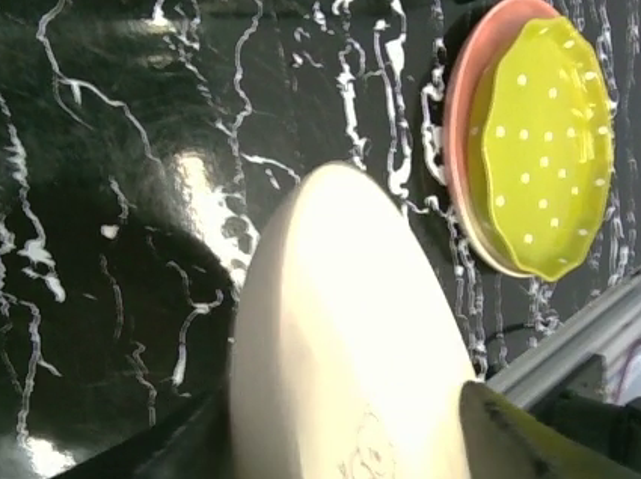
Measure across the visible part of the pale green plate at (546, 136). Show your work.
Real size: about 19.2 cm
Edge pixels: (547, 20), (547, 279)
Size in pixels = 279 - 20 = 259 px
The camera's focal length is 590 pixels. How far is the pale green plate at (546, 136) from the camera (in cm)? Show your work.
Depth = focal length * real size / size in pixels = 590 * 19.2 / 259 = 43.7 cm
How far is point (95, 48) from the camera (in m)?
0.240
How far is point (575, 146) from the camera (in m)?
0.499
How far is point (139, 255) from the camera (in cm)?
26.5
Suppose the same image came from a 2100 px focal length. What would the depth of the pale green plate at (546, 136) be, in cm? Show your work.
Depth = focal length * real size / size in pixels = 2100 * 19.2 / 259 = 155.7 cm
